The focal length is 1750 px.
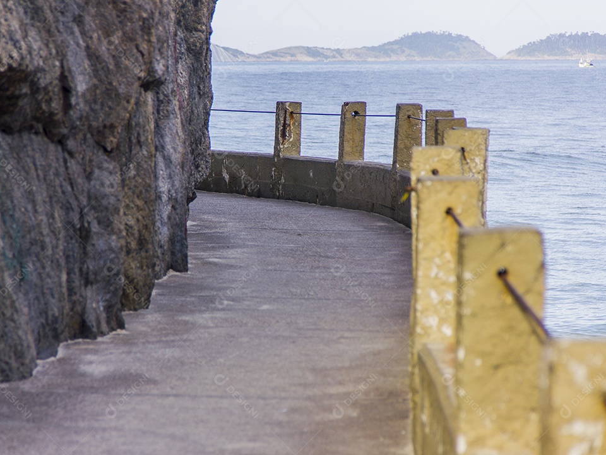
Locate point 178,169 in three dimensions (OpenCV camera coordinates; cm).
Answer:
(-121, -56, 1696)

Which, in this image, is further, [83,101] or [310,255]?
[310,255]

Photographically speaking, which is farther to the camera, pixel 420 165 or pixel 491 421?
pixel 420 165

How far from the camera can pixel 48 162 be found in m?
11.7

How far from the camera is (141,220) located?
14.3 meters

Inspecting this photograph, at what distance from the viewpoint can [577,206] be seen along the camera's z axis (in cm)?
5748

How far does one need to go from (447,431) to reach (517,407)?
49 centimetres

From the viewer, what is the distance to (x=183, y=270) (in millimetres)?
17136

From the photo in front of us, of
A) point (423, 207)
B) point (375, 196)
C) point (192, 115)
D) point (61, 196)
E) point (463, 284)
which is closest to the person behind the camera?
point (463, 284)

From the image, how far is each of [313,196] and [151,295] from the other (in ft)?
40.1

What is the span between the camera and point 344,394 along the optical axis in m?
10.2

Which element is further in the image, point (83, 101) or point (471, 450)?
point (83, 101)

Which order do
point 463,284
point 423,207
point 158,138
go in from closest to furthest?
1. point 463,284
2. point 423,207
3. point 158,138

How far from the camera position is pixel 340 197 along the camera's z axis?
2630 centimetres

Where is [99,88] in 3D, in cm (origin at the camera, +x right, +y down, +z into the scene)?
(-147, -101, 1267)

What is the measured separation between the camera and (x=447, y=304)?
8.35m

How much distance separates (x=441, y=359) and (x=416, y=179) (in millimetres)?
2275

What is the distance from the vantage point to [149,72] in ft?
46.8

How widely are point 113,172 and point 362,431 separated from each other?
15.5 ft

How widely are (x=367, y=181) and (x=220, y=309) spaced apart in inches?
441

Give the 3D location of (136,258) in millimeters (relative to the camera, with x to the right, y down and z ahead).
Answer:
(-1344, 253, 14151)

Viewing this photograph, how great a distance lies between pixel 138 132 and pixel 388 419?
5.53 m

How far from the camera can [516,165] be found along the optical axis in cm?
7885
